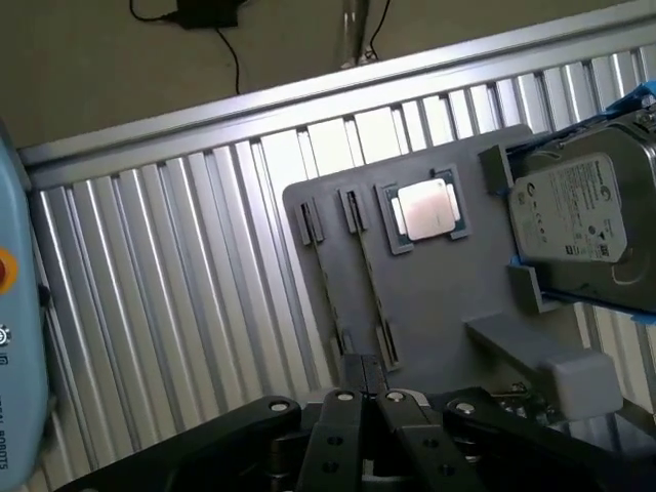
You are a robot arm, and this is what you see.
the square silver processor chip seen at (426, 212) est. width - 4.9 centimeters.
